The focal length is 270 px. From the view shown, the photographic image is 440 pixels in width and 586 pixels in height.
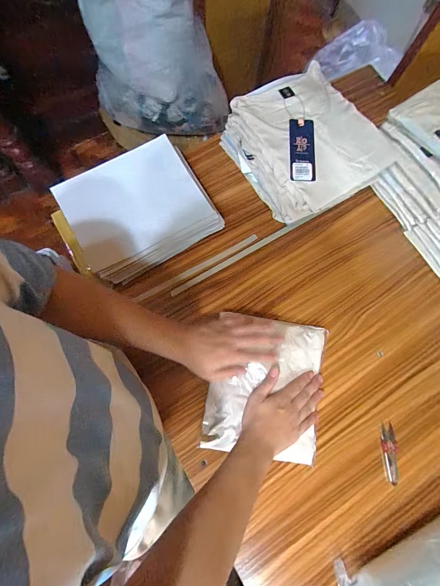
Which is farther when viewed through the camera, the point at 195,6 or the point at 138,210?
the point at 195,6

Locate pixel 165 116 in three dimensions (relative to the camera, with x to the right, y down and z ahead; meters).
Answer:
(-0.234, -0.757, 1.152)

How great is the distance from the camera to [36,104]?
1396 millimetres

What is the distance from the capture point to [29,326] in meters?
0.242

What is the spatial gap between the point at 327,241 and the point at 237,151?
0.284m

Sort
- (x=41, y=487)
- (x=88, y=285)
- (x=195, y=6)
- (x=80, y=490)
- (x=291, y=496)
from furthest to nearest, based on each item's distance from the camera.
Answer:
1. (x=195, y=6)
2. (x=291, y=496)
3. (x=88, y=285)
4. (x=80, y=490)
5. (x=41, y=487)

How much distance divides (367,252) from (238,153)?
1.188ft

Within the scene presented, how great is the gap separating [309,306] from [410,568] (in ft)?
1.460

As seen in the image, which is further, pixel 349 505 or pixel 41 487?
pixel 349 505

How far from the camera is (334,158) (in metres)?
0.490

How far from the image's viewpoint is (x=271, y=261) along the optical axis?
1.916 ft

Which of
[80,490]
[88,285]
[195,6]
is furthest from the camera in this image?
[195,6]

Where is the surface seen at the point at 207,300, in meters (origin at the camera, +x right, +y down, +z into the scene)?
(-0.026, 0.016, 0.562)

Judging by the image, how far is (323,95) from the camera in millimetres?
517

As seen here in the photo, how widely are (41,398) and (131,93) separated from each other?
127.7cm

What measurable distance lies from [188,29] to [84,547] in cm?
145.1

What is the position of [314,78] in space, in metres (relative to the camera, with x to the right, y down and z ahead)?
(0.185, -0.422, 0.528)

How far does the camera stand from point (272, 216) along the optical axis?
1.977ft

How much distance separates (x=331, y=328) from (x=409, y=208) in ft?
1.001

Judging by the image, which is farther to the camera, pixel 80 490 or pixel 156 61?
pixel 156 61

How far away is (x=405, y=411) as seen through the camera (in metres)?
0.525

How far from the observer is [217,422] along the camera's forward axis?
0.495 m

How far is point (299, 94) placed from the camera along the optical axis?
1.666 feet
